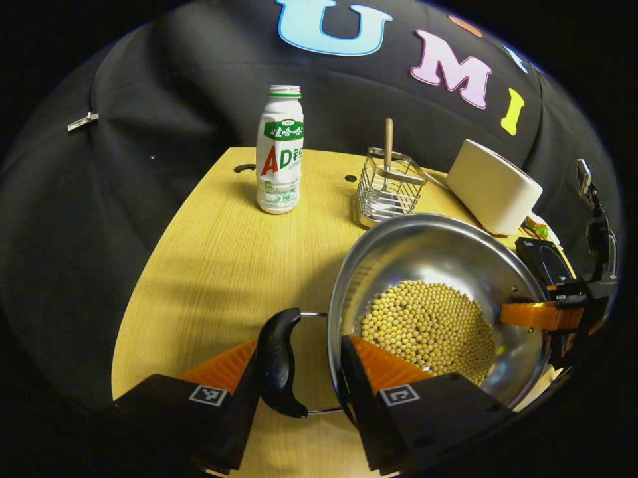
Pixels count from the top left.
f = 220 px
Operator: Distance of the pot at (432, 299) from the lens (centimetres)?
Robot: 21.5
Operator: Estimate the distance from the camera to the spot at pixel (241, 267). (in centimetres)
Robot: 22.1
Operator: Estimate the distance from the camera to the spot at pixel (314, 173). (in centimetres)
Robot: 42.4
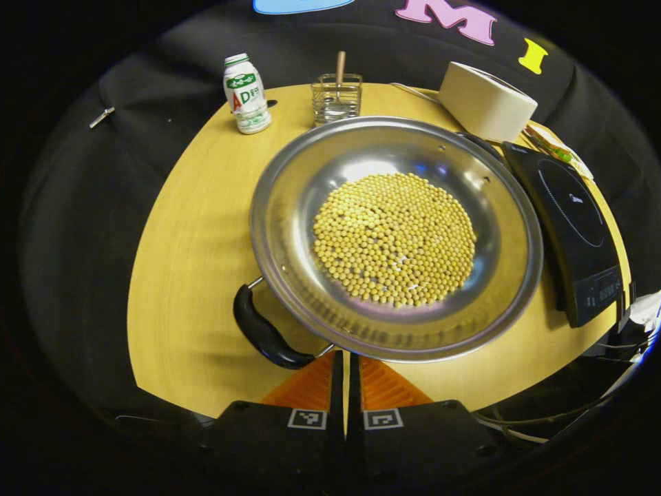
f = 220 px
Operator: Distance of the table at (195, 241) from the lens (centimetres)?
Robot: 25.0
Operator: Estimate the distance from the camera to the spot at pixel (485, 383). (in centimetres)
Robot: 15.8
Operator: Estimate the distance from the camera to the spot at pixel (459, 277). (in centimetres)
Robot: 19.6
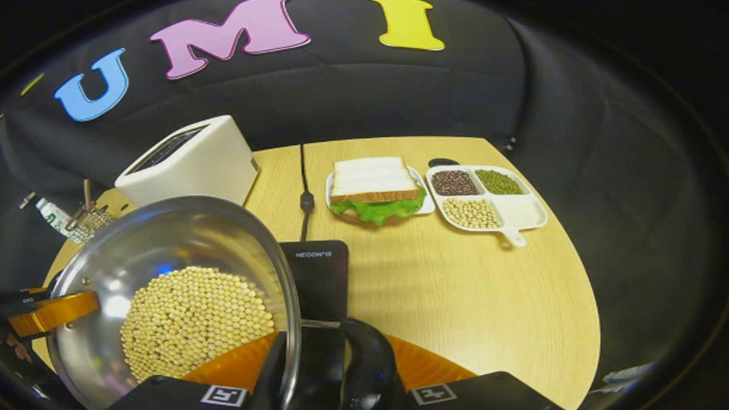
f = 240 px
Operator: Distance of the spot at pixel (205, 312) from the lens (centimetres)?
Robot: 14.5
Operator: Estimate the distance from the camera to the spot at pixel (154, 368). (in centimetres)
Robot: 8.7
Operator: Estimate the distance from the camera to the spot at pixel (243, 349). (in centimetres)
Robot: 9.0
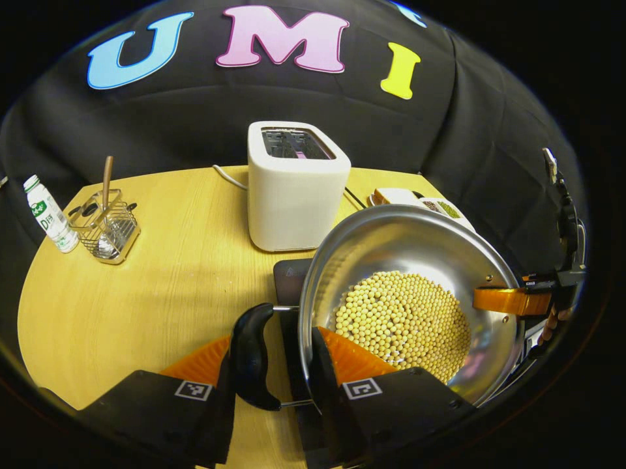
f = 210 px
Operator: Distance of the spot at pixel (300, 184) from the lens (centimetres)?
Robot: 23.4
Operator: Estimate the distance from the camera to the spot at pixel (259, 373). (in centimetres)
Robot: 9.0
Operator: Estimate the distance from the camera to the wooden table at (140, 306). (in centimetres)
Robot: 21.0
